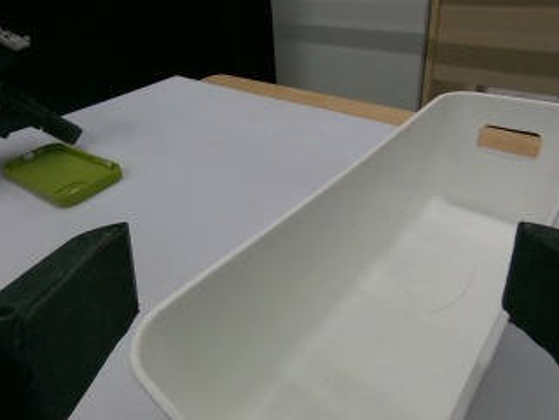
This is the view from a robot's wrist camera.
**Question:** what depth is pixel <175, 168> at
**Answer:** 16.8 inches

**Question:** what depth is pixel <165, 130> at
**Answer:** 20.6 inches

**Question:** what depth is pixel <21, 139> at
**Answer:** 21.6 inches

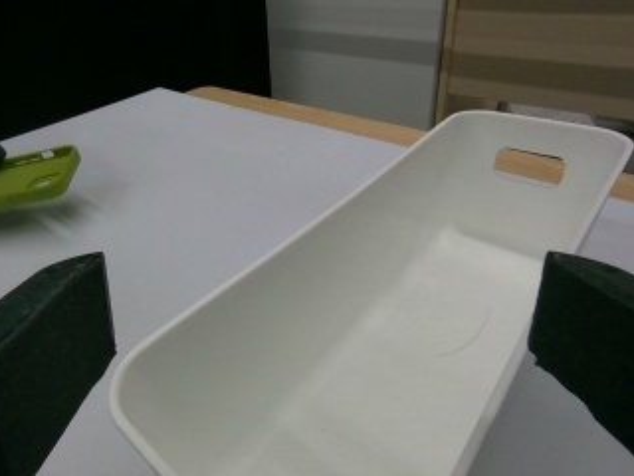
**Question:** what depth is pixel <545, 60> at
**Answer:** 51.7 inches

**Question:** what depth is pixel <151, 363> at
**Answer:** 5.5 inches

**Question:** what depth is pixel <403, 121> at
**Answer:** 64.7 inches

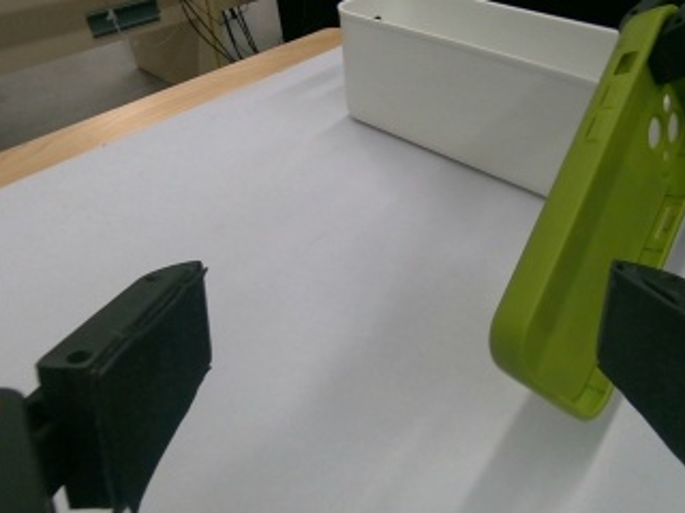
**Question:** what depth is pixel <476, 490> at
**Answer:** 7.7 inches

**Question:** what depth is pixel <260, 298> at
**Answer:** 10.8 inches

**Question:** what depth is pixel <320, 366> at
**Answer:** 9.5 inches

